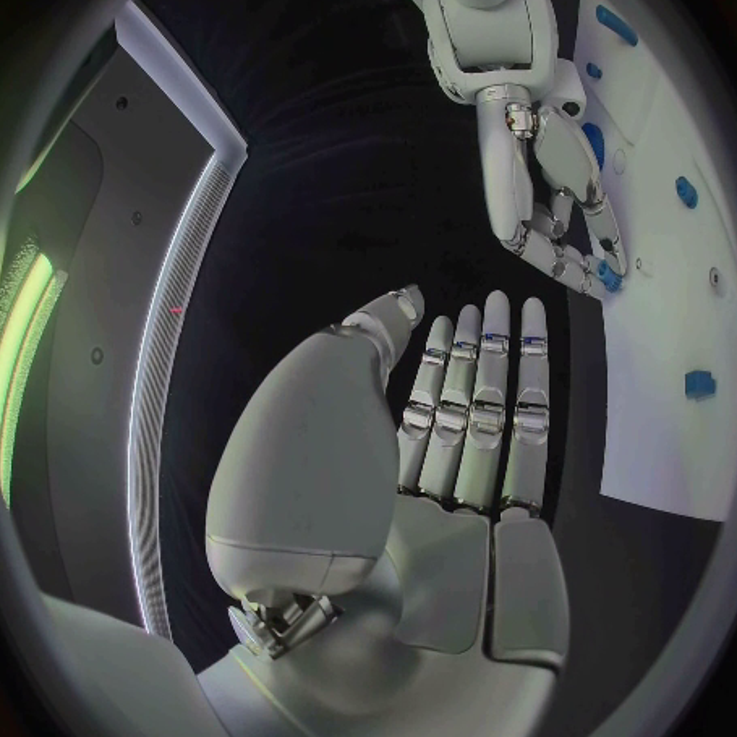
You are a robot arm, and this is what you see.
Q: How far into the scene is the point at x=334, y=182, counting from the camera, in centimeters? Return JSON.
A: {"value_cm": 81.9}
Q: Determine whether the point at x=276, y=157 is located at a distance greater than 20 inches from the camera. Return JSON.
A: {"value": true}
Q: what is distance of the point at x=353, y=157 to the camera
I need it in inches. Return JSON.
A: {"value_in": 31.9}
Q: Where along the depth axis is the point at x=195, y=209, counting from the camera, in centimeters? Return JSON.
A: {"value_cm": 99.9}
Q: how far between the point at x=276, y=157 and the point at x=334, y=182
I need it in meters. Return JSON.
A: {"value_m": 0.569}
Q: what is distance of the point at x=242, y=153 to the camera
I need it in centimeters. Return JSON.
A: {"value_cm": 115.1}
